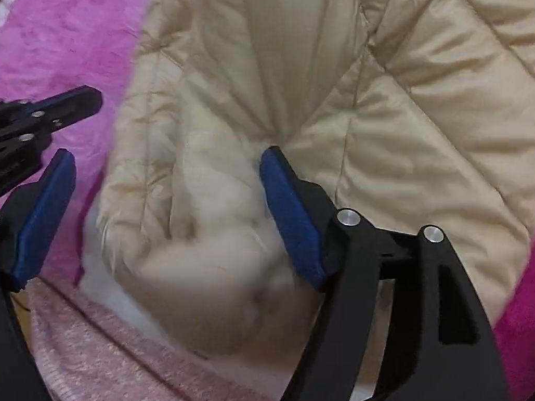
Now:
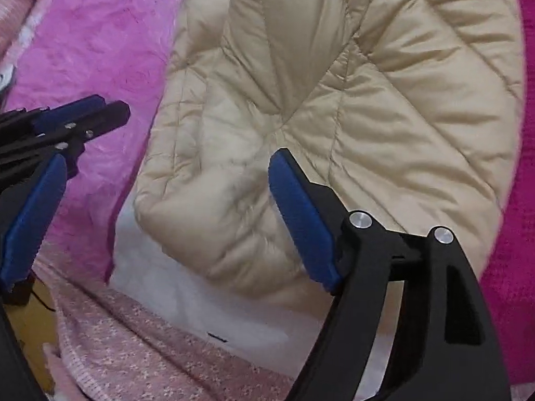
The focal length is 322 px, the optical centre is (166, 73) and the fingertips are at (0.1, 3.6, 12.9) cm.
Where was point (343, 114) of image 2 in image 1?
[353, 143]
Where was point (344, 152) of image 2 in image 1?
[352, 191]
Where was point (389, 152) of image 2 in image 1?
[408, 192]
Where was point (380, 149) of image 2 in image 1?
[398, 188]
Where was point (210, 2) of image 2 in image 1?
out of view
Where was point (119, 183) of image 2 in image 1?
[88, 180]
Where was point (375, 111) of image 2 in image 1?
[392, 140]
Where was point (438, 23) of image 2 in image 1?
[473, 22]
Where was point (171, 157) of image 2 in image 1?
[144, 164]
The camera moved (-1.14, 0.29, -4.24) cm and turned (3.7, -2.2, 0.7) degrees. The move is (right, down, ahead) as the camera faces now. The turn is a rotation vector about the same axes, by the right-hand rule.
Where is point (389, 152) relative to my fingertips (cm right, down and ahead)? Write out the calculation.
Match in image 1: (408, 192)
Lens distortion: too large to triangulate
Depth by eye ≈ 12.0 cm
Right of the camera ≈ 10.4 cm
Down from the camera ≈ 3.6 cm
From the fingertips = (right, down, depth) - fingertips = (10.4, 3.6, 12.0) - (0.1, 3.6, 12.9) = (10.3, 0.0, -0.9) cm
If I closed now, would that point be between the fingertips? no
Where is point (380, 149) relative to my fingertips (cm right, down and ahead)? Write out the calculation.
Match in image 1: (398, 188)
Lens distortion: too large to triangulate
Depth by eye ≈ 12.3 cm
Right of the camera ≈ 10.1 cm
Down from the camera ≈ 3.5 cm
From the fingertips = (right, down, depth) - fingertips = (10.1, 3.5, 12.3) - (0.1, 3.6, 12.9) = (10.0, -0.1, -0.6) cm
If I closed now, would that point be between the fingertips? no
